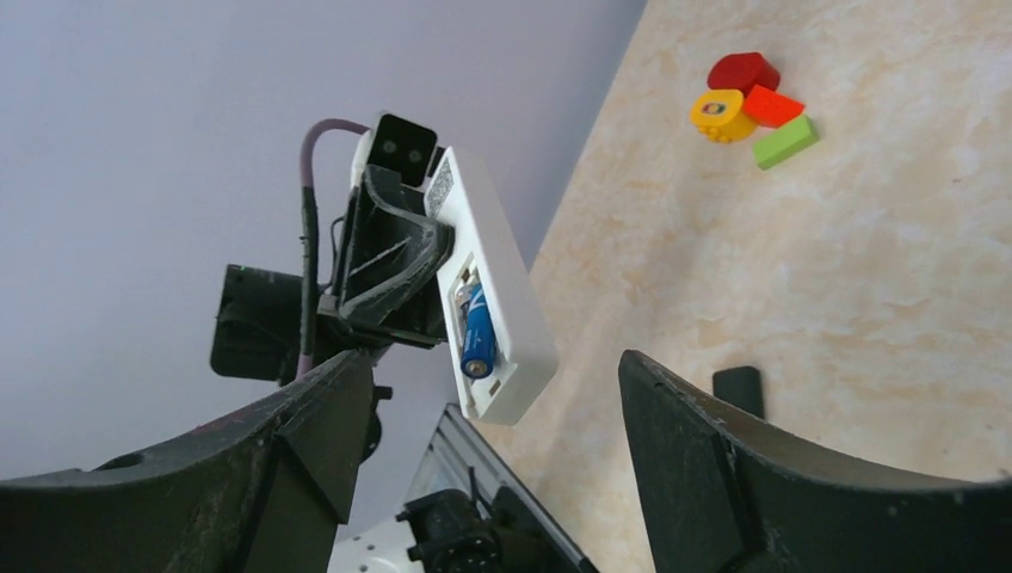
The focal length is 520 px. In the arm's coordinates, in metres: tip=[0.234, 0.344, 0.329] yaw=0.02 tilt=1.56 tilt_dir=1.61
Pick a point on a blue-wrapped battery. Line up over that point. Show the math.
Blue-wrapped battery: pixel (477, 338)
Spot straight below the gripper: (526, 374)
Error right in the picture ≈ -0.014 m
Error up in the picture ≈ 0.016 m
Picture right, in the arm's axes = (cos(yaw), sin(yaw)) = (cos(0.02), sin(0.02)) = (1.000, 0.020)
Picture up, in the arm's axes = (-sin(yaw), cos(yaw)) = (-0.020, 1.000)
Move = error right × picture right + error up × picture up = -0.014 × (1.000, 0.020) + 0.016 × (-0.020, 1.000) = (-0.014, 0.016) m
Target = tip + move = (0.234, 0.344) + (-0.014, 0.016) = (0.220, 0.360) m
Distance to move = √((-0.014)² + 0.016²) = 0.021 m
Already lined up (within 0.02 m)? 0.021 ≥ 0.02, so no
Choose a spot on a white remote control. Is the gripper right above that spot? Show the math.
White remote control: pixel (513, 310)
Spot straight below the gripper: (526, 374)
Error right in the picture ≈ -0.003 m
Error up in the picture ≈ 0.025 m
Picture right, in the arm's axes = (cos(yaw), sin(yaw)) = (cos(0.02), sin(0.02)) = (1.000, 0.020)
Picture up, in the arm's axes = (-sin(yaw), cos(yaw)) = (-0.020, 1.000)
Move = error right × picture right + error up × picture up = -0.003 × (1.000, 0.020) + 0.025 × (-0.020, 1.000) = (-0.004, 0.025) m
Target = tip + move = (0.234, 0.344) + (-0.004, 0.025) = (0.230, 0.369) m
Distance to move = √((-0.004)² + 0.025²) = 0.025 m
Lined up (within 0.02 m)? 0.025 ≥ 0.02, so no
